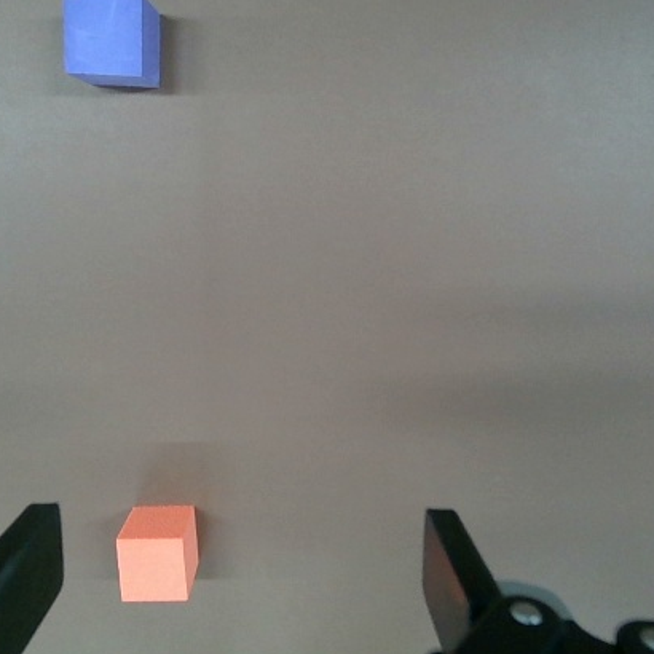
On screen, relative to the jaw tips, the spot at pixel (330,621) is lower.
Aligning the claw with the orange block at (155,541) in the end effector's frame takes 10.5 cm left and 20.1 cm down.
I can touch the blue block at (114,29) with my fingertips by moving 11.8 cm left, 22.4 cm up and 32.8 cm forward.
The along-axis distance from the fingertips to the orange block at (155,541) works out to 36.2 cm.
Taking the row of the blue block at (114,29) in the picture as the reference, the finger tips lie below it.
